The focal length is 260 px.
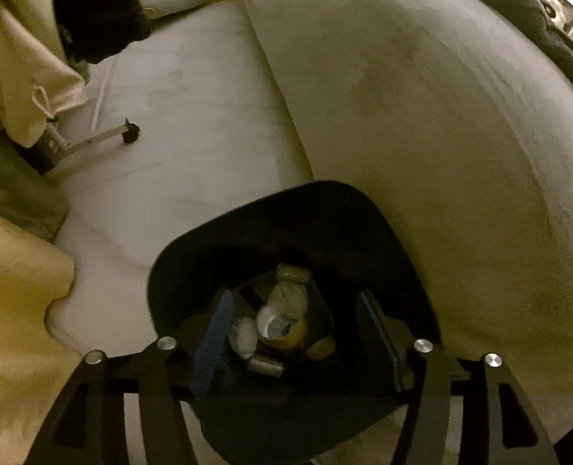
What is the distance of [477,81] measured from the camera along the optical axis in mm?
129

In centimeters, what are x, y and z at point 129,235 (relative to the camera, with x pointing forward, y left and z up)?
(46.8, 32.6, -0.8)

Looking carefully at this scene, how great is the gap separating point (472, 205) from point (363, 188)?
14.1cm

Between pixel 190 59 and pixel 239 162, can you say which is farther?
pixel 190 59

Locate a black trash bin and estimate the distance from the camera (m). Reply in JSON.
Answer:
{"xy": [328, 210], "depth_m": 0.221}

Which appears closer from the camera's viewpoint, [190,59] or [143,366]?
[143,366]

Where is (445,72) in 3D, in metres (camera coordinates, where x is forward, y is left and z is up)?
(0.148, -0.126, 0.127)

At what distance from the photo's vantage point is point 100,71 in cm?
58.8

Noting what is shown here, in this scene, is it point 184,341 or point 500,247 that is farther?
point 500,247

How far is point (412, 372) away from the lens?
6.7 cm

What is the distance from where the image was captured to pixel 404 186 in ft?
0.718

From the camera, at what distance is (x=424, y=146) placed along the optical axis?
0.186 m

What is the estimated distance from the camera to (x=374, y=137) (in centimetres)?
24.5

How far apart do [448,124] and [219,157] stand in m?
0.475

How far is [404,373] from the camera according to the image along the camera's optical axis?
6.6cm

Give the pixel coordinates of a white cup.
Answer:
(271, 321)

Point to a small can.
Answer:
(264, 366)

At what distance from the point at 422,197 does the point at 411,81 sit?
10.5 centimetres

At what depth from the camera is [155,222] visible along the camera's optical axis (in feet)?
1.584

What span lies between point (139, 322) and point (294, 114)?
499 millimetres
